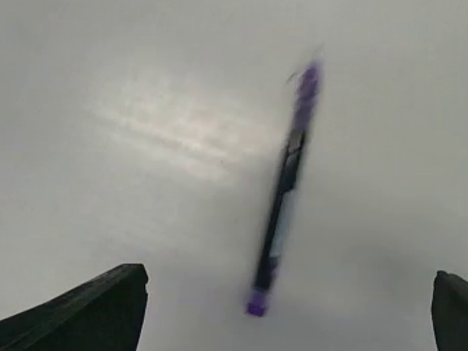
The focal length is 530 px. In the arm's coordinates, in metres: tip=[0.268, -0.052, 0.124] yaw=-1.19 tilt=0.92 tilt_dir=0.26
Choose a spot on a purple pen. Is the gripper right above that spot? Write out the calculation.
Purple pen: pixel (311, 78)
Going straight down, the gripper lands at: (261, 260)
Error right in the image ≈ 0.023 m
Error up in the image ≈ 0.089 m
Image right, in the arm's axes = (cos(yaw), sin(yaw)) = (cos(-1.19), sin(-1.19)) = (0.372, -0.928)
Image up, in the arm's axes = (-sin(yaw), cos(yaw)) = (0.928, 0.372)
Move = error right × image right + error up × image up = 0.023 × (0.372, -0.928) + 0.089 × (0.928, 0.372) = (0.091, 0.012) m
Goal = tip + move = (0.268, -0.052) + (0.091, 0.012) = (0.359, -0.040) m
Distance to move = √(0.091² + 0.012²) = 0.092 m
Lined up (within 0.02 m)? 0.092 ≥ 0.02, so no
